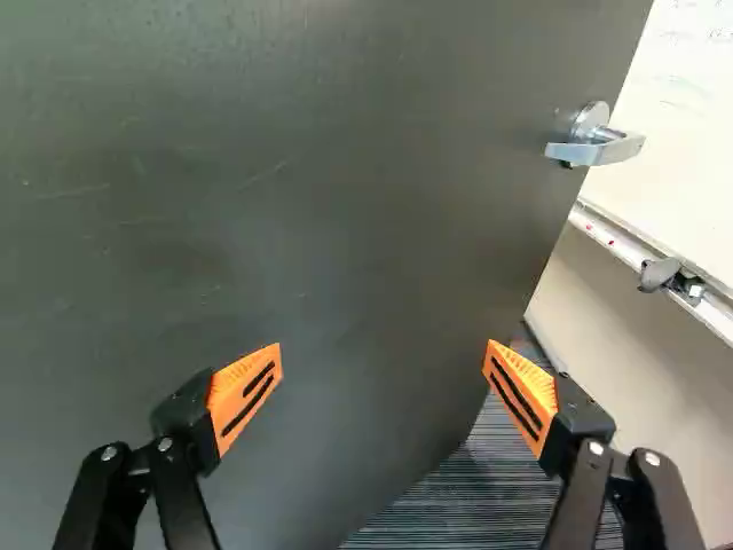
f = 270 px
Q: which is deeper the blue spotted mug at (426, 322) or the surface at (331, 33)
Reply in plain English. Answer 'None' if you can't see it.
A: None
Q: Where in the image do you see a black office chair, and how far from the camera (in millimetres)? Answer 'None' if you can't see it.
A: None
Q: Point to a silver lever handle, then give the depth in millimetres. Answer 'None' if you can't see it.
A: (601, 152), 296 millimeters
